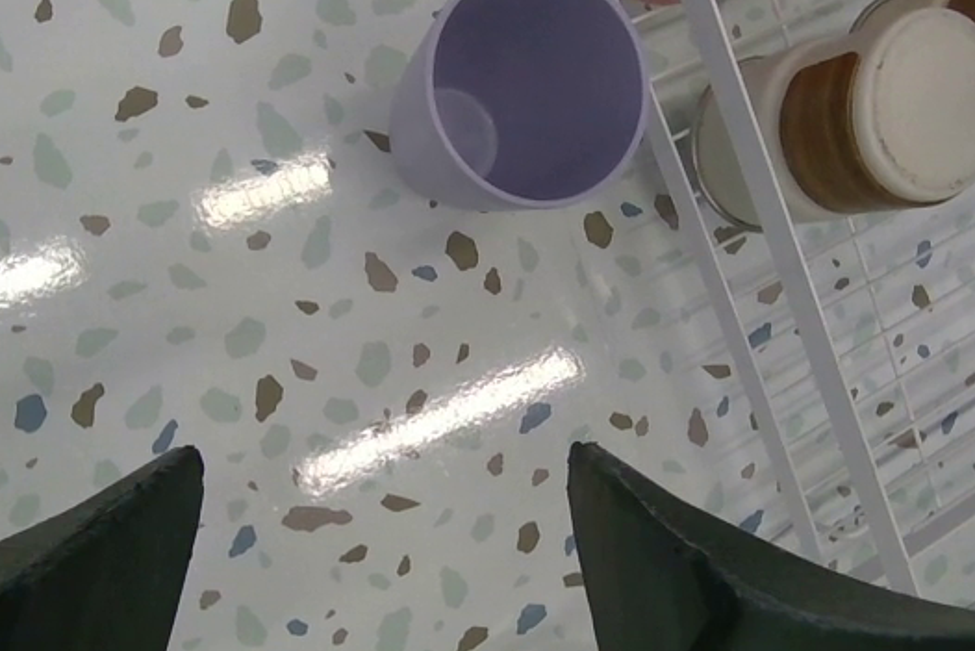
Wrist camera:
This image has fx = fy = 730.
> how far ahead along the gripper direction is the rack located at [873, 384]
17.0 centimeters
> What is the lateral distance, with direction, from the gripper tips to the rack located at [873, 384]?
right by 26.6 centimeters
